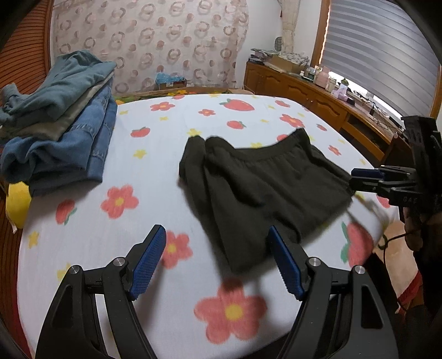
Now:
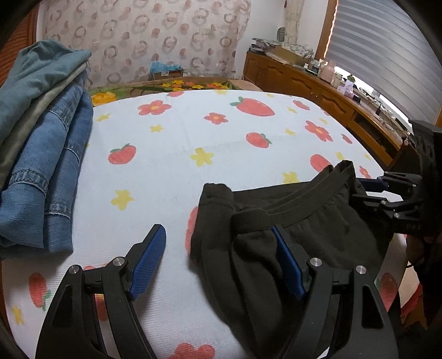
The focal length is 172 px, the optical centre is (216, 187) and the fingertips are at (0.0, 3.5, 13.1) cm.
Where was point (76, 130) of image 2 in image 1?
[108, 116]
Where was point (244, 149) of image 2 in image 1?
[224, 129]
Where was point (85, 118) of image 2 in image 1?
[113, 109]
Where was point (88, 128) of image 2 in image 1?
[114, 117]
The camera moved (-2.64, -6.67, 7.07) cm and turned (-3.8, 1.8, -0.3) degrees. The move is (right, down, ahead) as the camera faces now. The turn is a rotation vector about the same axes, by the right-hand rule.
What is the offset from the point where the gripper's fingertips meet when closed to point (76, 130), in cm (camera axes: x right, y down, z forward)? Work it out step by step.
In image 1: (108, 116)
Lens distortion: too large to triangulate
Depth ≈ 13.3 cm
Right of the camera ≈ -15.3 cm
Down from the camera ≈ -6.2 cm
Offset = (right, down, depth) - fingertips = (-15.3, -6.2, 13.3) - (0.0, 3.5, 13.1) = (-15.3, -9.7, 0.2) cm
Would closing now pinch that exact spot? no
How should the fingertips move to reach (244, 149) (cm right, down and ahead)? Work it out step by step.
In image 1: (224, 129)
Lens distortion: small
Without the rotation = (224, 129) rotated by (3.8, -1.8, 0.3) degrees = (219, 116)
Parallax in y = 116 - 149 = -33 px
Pixels from centre = 116 - 187 = -71 px
Depth = (focal length * move down - pixels from centre * move ahead) / parallax = (172 * (-6.67) - (-71) * 7.07) / (-33) = (-1147.24 - (-501.97)) / (-33) = -645.27 / (-33) = 19.6 cm
Right of the camera = (x - centre x) * depth / focal length = (244 - 216) * 19.6 / 172 = 3.2 cm
Down from the camera = (y - centre y) * depth / focal length = (149 - 187) * 19.6 / 172 = -4.3 cm
Offset = (right, down, depth) - fingertips = (3.2, -4.3, 19.6) - (0.0, 3.5, 13.1) = (3.2, -7.8, 6.5) cm
Would closing now pinch that exact spot? no
